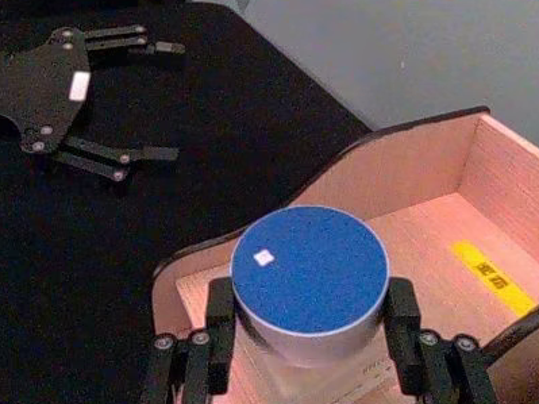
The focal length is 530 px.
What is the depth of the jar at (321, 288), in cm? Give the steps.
Physical size ~ 4.7 cm
Edges: (255, 222), (370, 337)
Size in pixels = sqrt((370 - 255)**2 + (337 - 222)**2) = 163 px
Distance from the camera = focal length * physical size / size in pixels = 530 * 4.7 / 163 = 15.3 cm
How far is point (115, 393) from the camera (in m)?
0.282
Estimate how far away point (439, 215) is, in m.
0.297
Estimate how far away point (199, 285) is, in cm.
24.3
